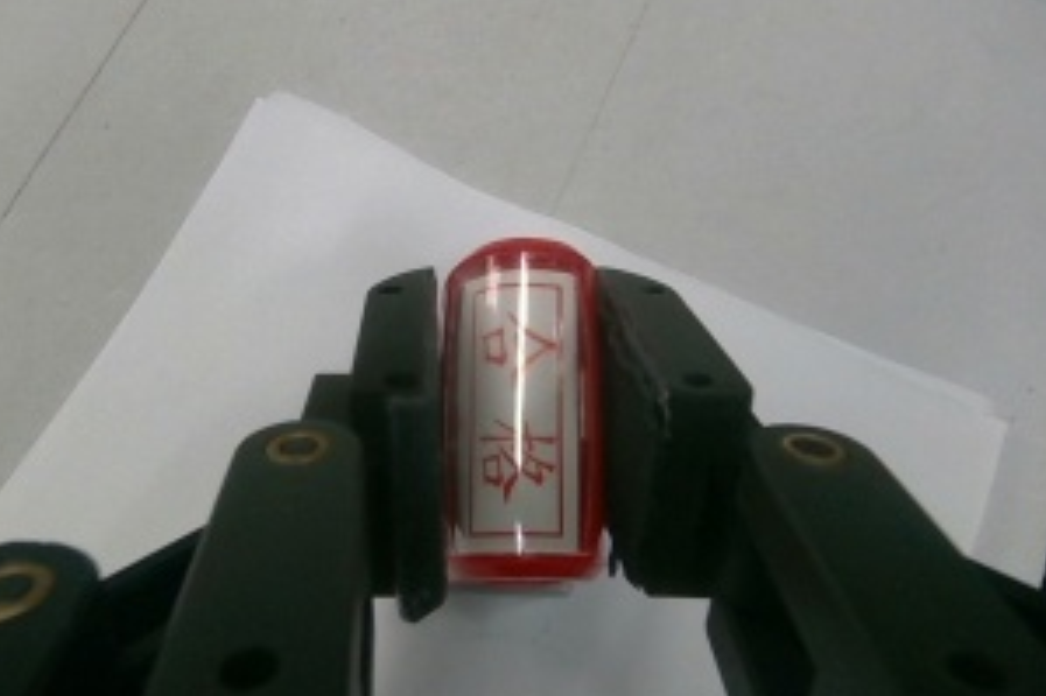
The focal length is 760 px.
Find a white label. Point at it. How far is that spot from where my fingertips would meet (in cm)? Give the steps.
Where the fingertips would meet: at (495, 376), depth ≈ 10.8 cm
White label: at (519, 410), depth ≈ 10.3 cm
Forward = object depth − fingertip depth = 10.3 − 10.8 = -0.5 cm
Right of the fingertips ≈ 0.3 cm
Down from the fingertips ≈ 0.5 cm
Straight-line distance = √(forward² + right² + down²) = √((-0.5)² + 0.3² + 0.5²) = 0.8 cm
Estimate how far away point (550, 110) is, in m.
0.15
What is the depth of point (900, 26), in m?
0.16
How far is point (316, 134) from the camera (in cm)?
14.4
